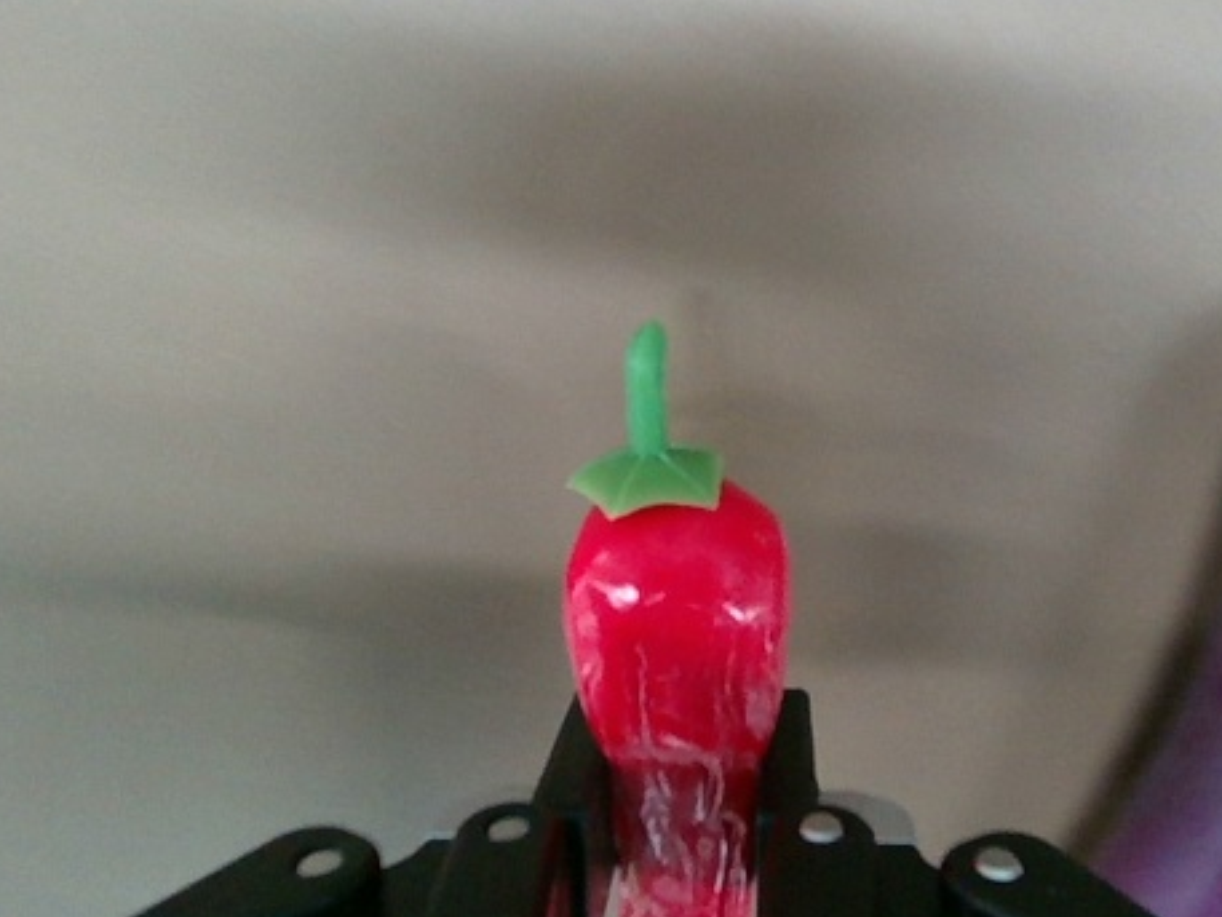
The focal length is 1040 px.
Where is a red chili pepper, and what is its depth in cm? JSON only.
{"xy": [672, 645], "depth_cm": 12.8}
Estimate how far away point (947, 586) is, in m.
0.197
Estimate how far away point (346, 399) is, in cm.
17.5
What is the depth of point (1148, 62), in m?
0.163
